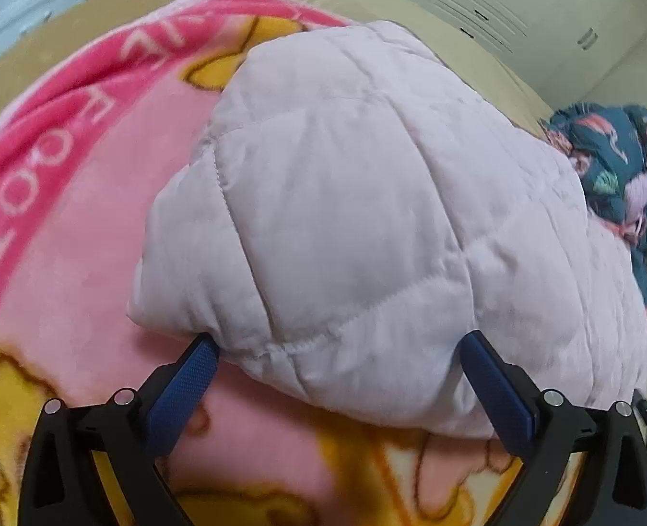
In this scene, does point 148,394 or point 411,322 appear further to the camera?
point 411,322

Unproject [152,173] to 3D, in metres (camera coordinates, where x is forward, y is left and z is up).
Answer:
(0.159, 0.109, 0.056)

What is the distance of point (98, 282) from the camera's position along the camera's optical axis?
0.405 feet

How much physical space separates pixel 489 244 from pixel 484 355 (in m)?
0.04

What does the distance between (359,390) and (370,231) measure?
5.8 cm

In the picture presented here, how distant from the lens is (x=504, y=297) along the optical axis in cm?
10.5

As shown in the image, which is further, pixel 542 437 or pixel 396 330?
pixel 396 330

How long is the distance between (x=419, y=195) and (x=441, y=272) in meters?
0.03

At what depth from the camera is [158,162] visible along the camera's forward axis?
0.16 meters

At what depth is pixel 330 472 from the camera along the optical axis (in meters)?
0.13

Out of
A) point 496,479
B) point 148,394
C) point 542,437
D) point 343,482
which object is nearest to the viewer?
point 542,437

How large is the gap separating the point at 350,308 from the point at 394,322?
0.02 m

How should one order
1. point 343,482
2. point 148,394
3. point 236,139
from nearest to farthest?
point 148,394
point 236,139
point 343,482

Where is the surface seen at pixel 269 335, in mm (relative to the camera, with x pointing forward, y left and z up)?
(97, 19, -25)

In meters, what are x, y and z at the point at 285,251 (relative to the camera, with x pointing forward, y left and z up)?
(0.093, 0.012, 0.004)

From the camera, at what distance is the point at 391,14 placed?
0.58 metres

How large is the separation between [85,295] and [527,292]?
0.21 meters

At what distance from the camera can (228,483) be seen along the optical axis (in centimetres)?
11.0

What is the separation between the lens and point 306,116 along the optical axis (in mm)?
102

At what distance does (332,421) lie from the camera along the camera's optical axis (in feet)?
0.47

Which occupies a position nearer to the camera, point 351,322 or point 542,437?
point 542,437

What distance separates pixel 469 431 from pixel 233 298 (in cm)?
13.1

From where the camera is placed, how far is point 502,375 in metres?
0.08
